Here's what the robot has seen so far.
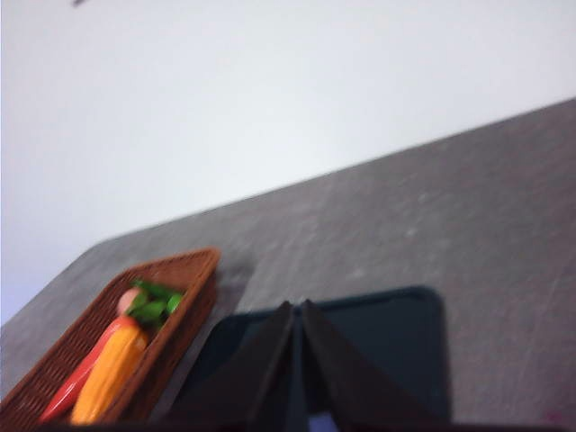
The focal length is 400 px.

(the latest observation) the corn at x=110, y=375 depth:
43 centimetres
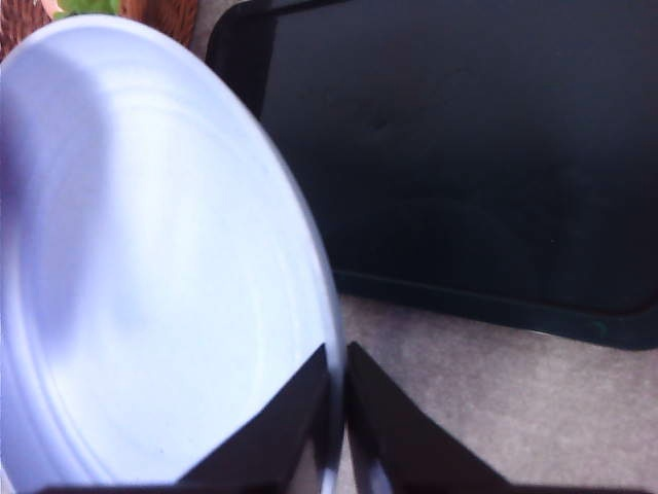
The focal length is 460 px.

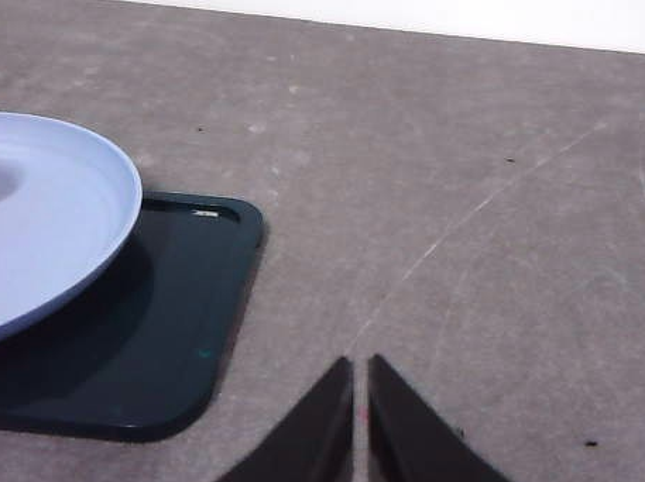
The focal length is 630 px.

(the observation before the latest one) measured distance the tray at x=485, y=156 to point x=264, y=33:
16 centimetres
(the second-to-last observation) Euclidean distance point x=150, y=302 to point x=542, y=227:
15 centimetres
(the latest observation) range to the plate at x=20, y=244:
33 centimetres
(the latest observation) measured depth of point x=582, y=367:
29 centimetres
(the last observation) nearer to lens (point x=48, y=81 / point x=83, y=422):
point x=83, y=422
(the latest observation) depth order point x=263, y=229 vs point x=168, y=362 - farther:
point x=263, y=229
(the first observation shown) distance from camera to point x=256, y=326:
47 centimetres
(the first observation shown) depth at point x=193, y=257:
57 centimetres
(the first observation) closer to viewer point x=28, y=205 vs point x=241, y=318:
point x=241, y=318
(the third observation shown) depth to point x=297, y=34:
64 centimetres
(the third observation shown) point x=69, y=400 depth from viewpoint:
25 centimetres
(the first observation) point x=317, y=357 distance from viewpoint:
9 centimetres
